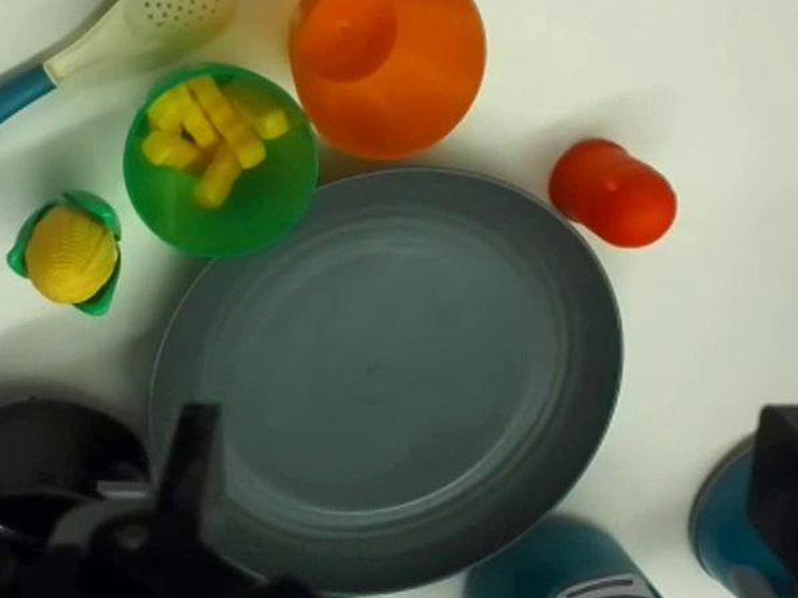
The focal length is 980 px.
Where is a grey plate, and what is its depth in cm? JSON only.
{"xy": [391, 349], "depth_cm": 52.6}
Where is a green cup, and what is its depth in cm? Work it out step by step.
Location: (222, 209)
Endpoints: (121, 161), (317, 161)
Span in pixels = 317 - 121 = 196 px
Real span ≈ 7.9 cm
Distance from the camera = focal length × real span / span in pixels = 980 × 7.9 / 196 = 39.5 cm
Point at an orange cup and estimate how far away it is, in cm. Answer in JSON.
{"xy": [423, 82], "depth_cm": 43.0}
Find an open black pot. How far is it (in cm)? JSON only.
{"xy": [36, 456], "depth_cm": 44.2}
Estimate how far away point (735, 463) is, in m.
0.606
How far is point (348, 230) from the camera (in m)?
0.489
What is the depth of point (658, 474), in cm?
60.5
